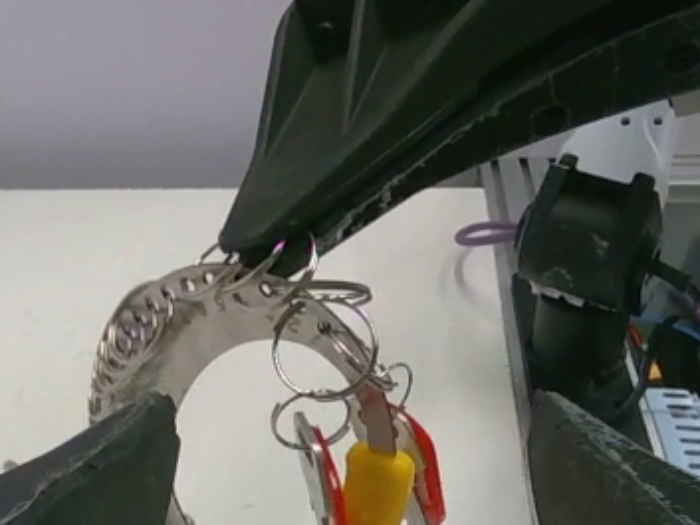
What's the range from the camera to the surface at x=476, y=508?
45.1 centimetres

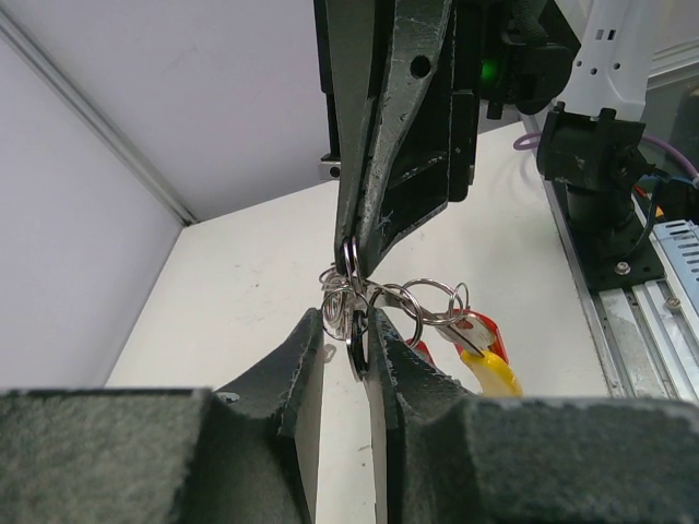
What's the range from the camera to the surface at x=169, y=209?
94.1 centimetres

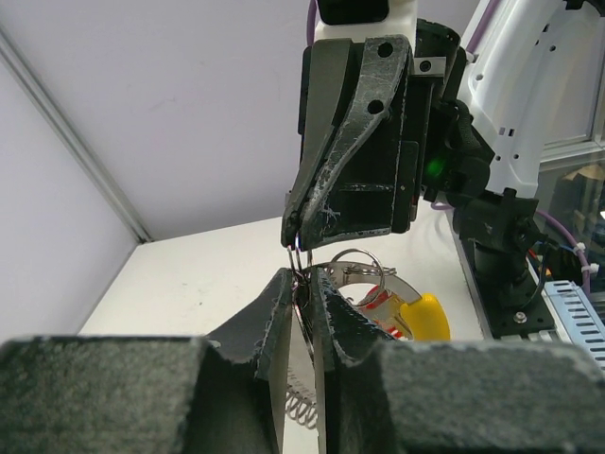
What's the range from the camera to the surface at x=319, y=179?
15.5 centimetres

